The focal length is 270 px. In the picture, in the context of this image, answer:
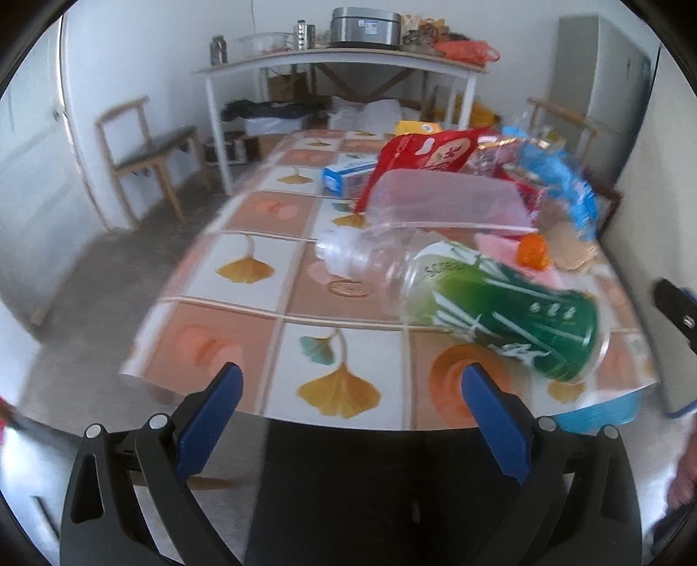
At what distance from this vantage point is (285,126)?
1058 millimetres

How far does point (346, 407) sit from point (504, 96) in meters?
2.364

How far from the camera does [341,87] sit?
146.2cm

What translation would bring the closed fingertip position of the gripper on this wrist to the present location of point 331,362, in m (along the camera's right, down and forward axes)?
(-0.012, 0.013, 0.053)

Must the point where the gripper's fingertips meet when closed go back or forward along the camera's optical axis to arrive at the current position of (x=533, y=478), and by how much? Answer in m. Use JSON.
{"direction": "back", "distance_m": 0.088}

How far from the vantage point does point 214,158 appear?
4.880ft

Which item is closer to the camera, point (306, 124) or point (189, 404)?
point (189, 404)

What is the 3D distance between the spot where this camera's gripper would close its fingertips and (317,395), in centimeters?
5.2

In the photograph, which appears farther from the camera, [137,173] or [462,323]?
[137,173]

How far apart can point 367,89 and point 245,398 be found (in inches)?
82.75

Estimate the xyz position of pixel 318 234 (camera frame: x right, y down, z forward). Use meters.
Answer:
(-0.032, -0.063, 0.279)

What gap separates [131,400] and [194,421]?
859 millimetres

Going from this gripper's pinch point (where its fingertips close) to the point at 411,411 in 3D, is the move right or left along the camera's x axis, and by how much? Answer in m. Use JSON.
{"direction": "right", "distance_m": 0.042}

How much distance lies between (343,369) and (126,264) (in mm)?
1325

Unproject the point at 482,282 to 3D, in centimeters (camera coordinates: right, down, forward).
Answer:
(8.4, -0.7, 15.3)

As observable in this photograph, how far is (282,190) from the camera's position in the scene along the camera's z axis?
1.116 ft

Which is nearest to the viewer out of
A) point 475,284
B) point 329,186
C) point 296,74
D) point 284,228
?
point 475,284

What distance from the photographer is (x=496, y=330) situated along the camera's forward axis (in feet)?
0.500

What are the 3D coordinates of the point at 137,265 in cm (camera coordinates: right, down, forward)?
(-96.5, -12.9, 94.6)

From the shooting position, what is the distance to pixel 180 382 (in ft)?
0.514

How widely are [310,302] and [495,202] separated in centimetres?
18.0

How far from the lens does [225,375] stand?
94 mm

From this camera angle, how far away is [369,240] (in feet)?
0.605

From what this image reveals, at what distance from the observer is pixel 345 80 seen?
59.75 inches

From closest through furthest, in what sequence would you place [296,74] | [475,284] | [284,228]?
[475,284]
[284,228]
[296,74]

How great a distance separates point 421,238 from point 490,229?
71 mm

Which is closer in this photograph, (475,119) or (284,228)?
(284,228)
